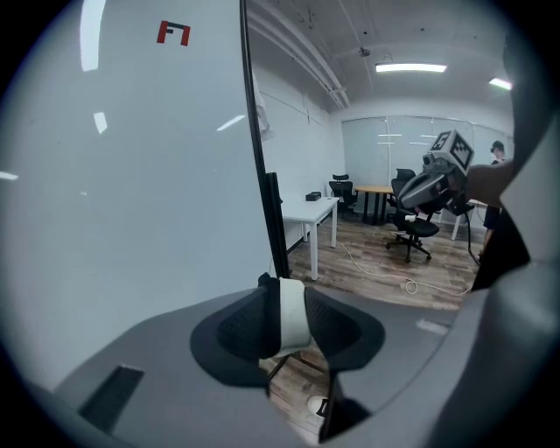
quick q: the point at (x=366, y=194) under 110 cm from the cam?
No
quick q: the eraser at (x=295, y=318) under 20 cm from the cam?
Yes
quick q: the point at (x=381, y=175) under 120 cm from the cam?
No
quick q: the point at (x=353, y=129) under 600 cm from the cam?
Yes
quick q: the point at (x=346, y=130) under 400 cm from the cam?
Yes
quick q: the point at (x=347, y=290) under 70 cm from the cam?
No
